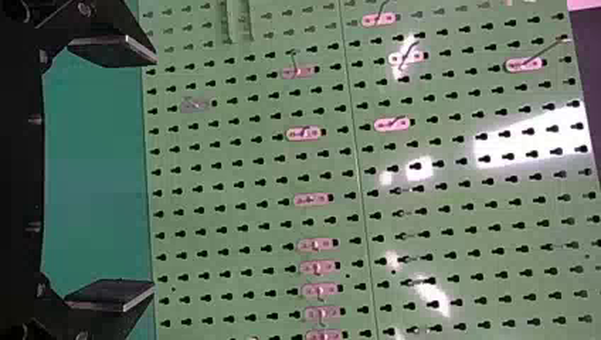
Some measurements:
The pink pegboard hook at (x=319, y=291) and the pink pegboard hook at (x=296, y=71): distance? 0.502 metres.
